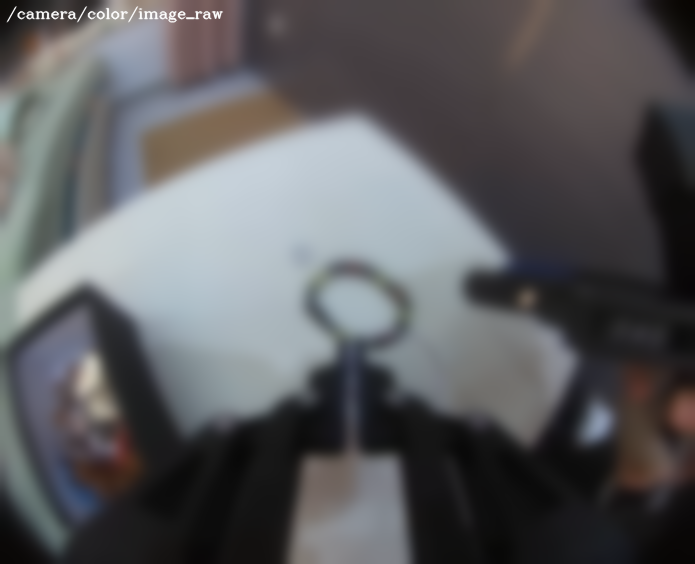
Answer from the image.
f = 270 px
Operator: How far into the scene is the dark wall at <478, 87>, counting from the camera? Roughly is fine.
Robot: About 41 cm
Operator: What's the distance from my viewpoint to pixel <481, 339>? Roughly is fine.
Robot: About 18 cm
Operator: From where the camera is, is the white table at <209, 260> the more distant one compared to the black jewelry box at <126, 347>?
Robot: Yes
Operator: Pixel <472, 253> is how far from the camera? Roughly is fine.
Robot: About 21 cm
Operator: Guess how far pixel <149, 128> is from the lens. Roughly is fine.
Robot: About 82 cm
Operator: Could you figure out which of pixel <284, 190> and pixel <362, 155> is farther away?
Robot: Pixel <362, 155>
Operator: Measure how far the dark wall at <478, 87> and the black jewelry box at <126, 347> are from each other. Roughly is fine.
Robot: About 68 cm
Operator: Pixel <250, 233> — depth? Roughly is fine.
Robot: About 18 cm
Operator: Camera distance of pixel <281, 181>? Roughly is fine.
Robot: About 21 cm
